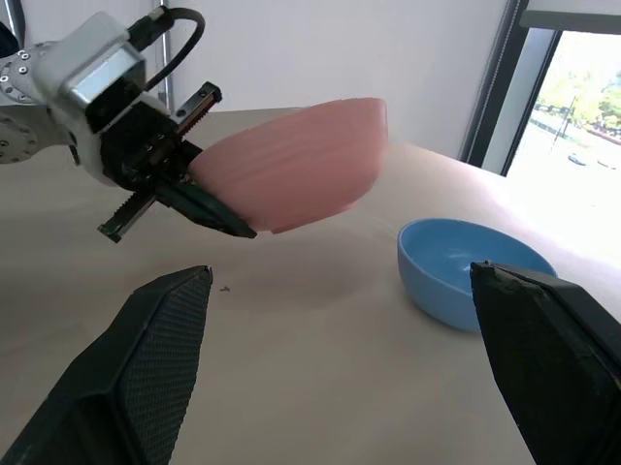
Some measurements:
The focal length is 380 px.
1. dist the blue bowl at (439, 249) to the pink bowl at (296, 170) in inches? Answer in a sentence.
Measured point to point, the blue bowl at (439, 249) and the pink bowl at (296, 170) are 7.9 in apart.
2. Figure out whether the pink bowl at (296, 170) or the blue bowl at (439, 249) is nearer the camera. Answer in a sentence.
Of the blue bowl at (439, 249) and the pink bowl at (296, 170), nearest the camera position is the pink bowl.
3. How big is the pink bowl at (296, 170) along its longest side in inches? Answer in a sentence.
The actual length of the pink bowl at (296, 170) is close to 4.6 in.
